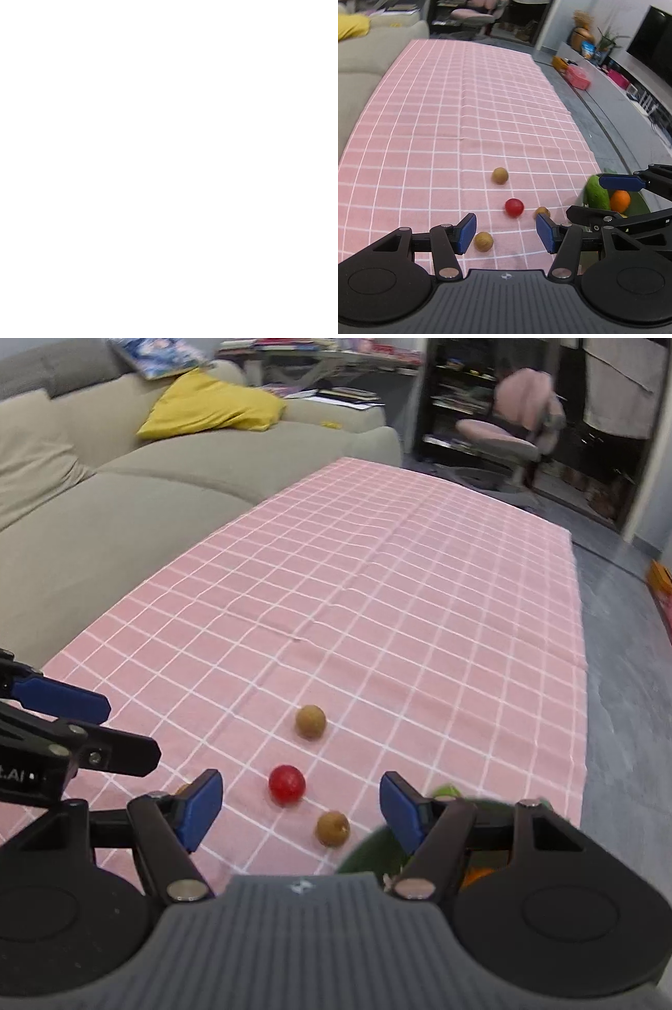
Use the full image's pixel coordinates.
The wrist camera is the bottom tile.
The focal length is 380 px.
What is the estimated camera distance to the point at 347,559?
536mm

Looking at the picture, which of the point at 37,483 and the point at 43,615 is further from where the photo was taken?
the point at 37,483

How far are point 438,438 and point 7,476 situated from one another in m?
2.467

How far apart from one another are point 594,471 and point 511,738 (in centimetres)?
367.1

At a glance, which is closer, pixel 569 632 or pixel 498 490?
pixel 569 632

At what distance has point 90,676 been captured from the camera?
1.156ft

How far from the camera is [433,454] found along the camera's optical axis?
2.259 m

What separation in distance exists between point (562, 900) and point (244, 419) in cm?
131.7

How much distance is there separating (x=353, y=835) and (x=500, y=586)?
43.4cm

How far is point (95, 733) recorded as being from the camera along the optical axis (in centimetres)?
12.9

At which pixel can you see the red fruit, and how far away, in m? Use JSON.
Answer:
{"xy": [286, 784], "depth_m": 0.279}

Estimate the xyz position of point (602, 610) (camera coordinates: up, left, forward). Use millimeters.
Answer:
(271, -1119, 1326)

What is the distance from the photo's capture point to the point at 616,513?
2.260m

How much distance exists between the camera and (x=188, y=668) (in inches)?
14.73

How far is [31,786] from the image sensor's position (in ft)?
0.280

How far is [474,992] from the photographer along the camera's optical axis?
0.031 m

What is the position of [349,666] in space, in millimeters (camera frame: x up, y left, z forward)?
(8, -14, 394)

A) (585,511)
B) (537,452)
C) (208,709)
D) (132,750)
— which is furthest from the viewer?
(585,511)
